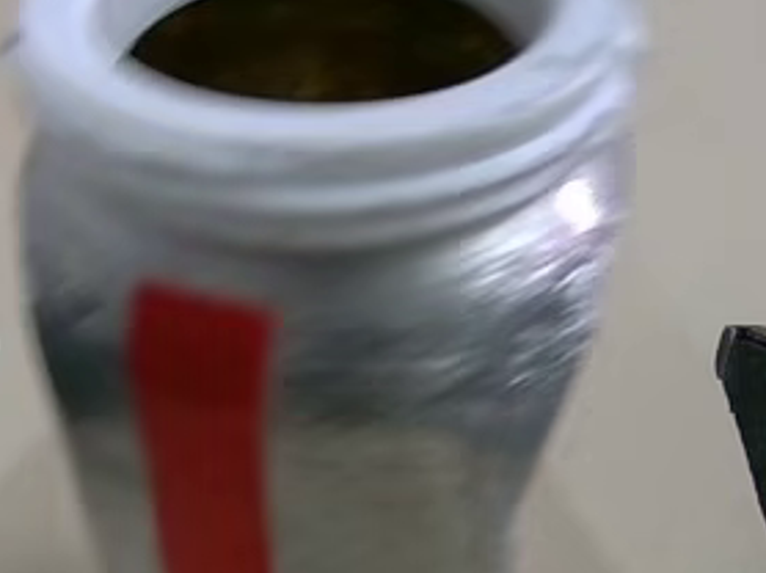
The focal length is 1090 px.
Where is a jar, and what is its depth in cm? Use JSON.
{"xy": [318, 312], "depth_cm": 7.3}
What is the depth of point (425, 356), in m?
0.074
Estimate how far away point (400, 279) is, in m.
0.072
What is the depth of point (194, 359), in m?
0.077
